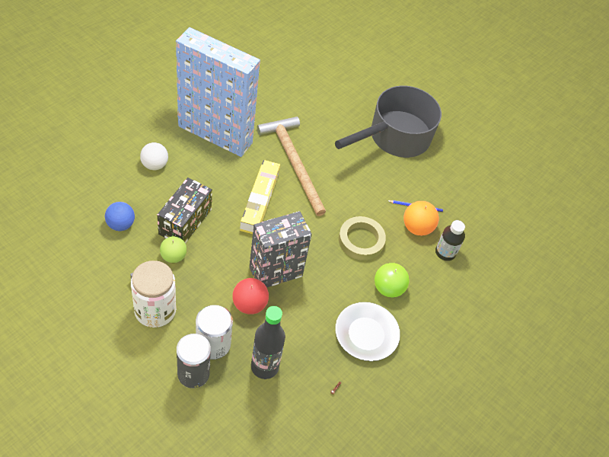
1. In this image, which is closer: the bottle at 268,345 or point 36,48?
the bottle at 268,345
2. So how far away from us is the plate at 368,331 in this picture?
roughly 5.6 feet
3. Point 269,72: how much farther than point 37,357?
roughly 1.8 feet
4. Estimate the camera's range to the box at 279,249.
roughly 5.3 feet
5. Camera-to-point 492,403 range?
roughly 5.4 feet
6. Estimate the distance from the camera to point 123,225.
roughly 5.7 feet
7. Depth to point 166,257, please.
roughly 5.6 feet
8. Need depth of point 416,142 from the camera.
roughly 6.5 feet
